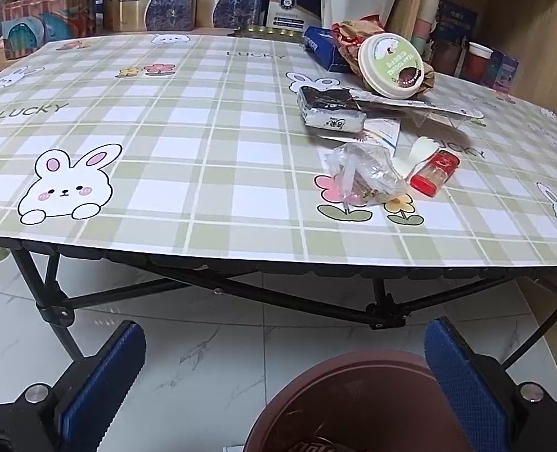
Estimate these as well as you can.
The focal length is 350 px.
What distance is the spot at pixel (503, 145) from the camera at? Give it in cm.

About 38.5 cm.

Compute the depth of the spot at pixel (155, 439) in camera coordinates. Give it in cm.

About 49.5 cm.

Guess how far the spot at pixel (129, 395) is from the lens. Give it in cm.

About 54.7 cm.

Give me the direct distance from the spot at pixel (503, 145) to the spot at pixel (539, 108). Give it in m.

About 0.539 m.

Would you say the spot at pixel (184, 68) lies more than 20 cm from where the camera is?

Yep.

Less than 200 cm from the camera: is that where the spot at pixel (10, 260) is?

Yep.

